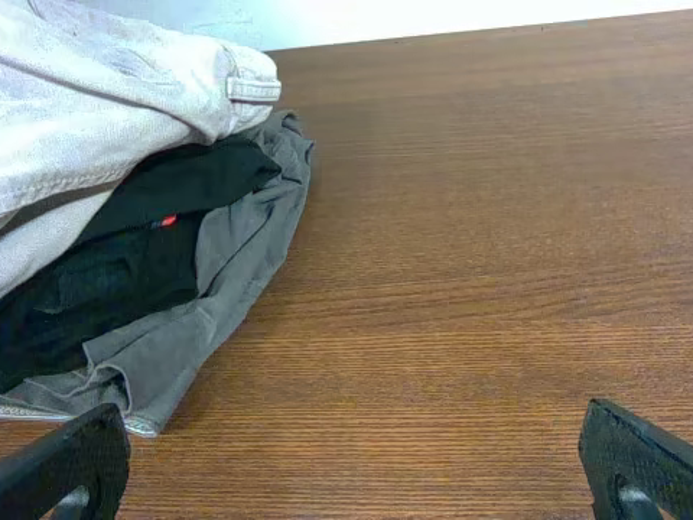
Q: What depth does the camera see the surface at (615, 327) at?
A: About 10.0 inches.
Q: The surface at (403, 405) to the surface at (615, 327), how far?
A: About 5.0 inches.
Q: i need the depth for the surface at (378, 387)
A: About 9.7 inches.
Q: camera to the surface at (305, 153) longer than camera to the surface at (403, 405)? Answer yes or no.
A: Yes.
Q: Say whether the surface at (202, 464) sits closer to the lens than the surface at (576, 262) does. Answer yes or no.
A: Yes.
Q: So how far away from us is the surface at (360, 314) in this picture?
A: About 11.1 inches.
Q: Estimate the real-world distance between the surface at (305, 153) and the surface at (576, 262).
A: About 8.1 inches.
